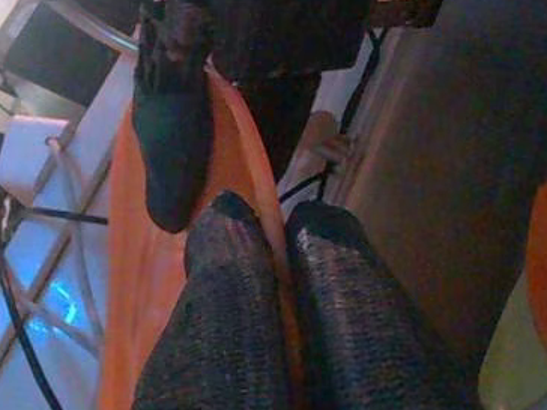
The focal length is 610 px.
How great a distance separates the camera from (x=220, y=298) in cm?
7.0

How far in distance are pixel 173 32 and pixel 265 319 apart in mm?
101

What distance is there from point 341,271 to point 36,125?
49.5cm

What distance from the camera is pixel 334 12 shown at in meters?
0.14

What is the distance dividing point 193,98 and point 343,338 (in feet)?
0.36

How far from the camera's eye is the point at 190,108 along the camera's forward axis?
164 mm

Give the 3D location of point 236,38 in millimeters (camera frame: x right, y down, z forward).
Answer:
(-9, -39, 140)

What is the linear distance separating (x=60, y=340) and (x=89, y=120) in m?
0.19

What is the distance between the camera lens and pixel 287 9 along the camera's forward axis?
13.7 cm

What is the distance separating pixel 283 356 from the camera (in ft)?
0.22

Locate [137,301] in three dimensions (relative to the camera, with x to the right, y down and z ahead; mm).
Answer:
(-53, 37, 230)

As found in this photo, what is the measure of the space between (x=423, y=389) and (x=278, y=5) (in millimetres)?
97

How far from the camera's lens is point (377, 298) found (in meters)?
0.07

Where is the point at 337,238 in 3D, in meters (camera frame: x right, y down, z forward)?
(0.008, 0.005, 0.081)

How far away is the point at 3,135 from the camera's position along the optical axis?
52.1 cm

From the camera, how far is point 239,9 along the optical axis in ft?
0.44

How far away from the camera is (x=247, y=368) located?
0.06 m

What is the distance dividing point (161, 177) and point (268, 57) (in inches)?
2.11
